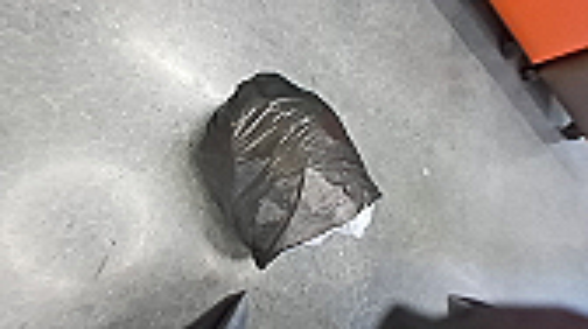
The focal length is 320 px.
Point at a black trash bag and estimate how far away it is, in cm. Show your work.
Pixel: (292, 187)
Opposite edges: (239, 92), (317, 233)
Size in the image = sqrt((317 - 239)^2 + (233 - 92)^2) = 161 px
Real size ≈ 27.9 cm
Distance = focal length * real size / size in the image = 320 * 27.9 / 161 = 55.5 cm
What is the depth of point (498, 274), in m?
1.215
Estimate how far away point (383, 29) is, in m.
1.012
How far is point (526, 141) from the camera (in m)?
1.466
